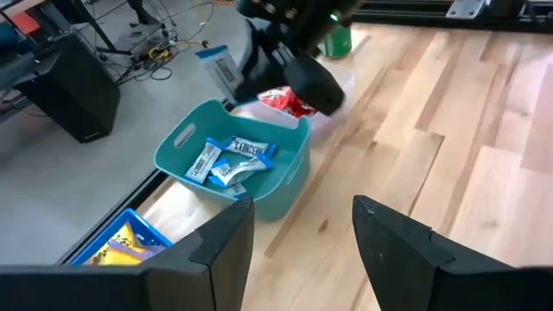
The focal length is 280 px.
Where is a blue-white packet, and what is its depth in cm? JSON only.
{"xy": [225, 178], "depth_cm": 38.9}
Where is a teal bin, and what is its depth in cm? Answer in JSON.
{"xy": [216, 124], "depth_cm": 46.2}
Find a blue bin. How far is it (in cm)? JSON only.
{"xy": [150, 238], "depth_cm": 35.2}
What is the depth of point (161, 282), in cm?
4.0
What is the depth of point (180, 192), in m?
0.45
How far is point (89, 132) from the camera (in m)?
2.10
